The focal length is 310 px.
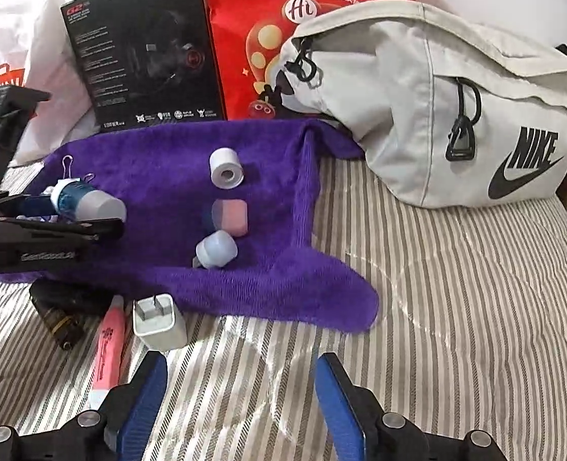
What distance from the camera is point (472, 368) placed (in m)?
0.164

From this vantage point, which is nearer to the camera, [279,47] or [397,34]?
[397,34]

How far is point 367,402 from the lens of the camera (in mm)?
80

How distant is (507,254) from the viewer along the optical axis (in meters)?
0.231

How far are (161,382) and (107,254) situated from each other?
181mm

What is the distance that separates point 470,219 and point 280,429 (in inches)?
9.67

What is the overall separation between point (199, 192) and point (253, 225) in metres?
0.072

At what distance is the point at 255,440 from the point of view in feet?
0.458

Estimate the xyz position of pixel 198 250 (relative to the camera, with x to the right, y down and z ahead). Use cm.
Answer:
(-5.8, 1.3, 21.0)

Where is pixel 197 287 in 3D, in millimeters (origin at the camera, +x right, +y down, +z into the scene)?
(-51, 33, 177)

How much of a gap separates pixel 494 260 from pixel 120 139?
41.6cm

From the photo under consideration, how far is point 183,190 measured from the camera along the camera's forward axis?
290 millimetres

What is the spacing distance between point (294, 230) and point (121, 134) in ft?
0.876

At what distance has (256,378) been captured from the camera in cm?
16.7

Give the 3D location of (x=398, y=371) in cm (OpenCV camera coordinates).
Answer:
(7.2, 8.1, 16.7)

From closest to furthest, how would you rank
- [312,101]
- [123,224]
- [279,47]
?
[123,224] → [312,101] → [279,47]

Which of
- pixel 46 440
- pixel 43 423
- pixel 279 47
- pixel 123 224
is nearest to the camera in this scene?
pixel 46 440

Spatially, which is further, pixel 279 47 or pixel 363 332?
pixel 279 47

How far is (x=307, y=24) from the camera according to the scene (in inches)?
9.20

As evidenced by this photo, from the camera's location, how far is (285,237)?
238mm

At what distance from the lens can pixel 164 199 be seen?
0.282 meters

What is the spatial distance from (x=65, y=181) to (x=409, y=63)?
297 millimetres
